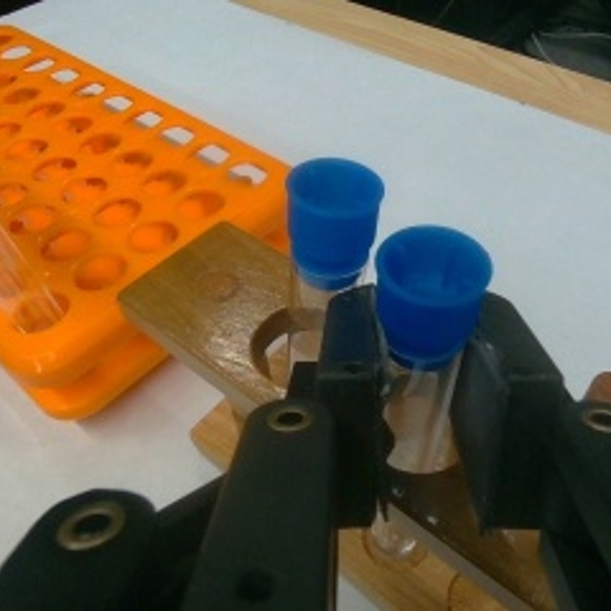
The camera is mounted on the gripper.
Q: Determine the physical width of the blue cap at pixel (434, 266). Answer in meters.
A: 0.015 meters
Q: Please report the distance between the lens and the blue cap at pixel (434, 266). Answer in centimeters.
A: 8.3 centimeters
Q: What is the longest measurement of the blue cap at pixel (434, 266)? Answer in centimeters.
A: 2.1 centimeters
